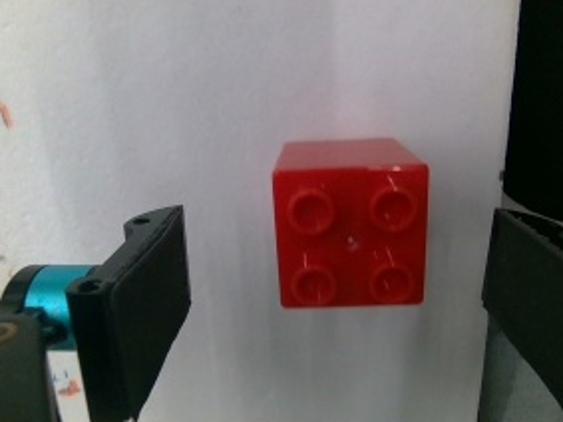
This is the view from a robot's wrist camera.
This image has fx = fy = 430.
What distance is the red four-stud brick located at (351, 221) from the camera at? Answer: 3.8 inches
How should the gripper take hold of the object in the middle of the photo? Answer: Close the fingers gently on its two opposite sides, then lift it straight up.
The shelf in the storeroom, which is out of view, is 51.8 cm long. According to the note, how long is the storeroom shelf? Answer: The storeroom shelf is 51.8 cm long.
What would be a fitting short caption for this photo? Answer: Red toy brick between gripper fingers
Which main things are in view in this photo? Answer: Red four-stud brick, black gripper fingers, teal part, white surface
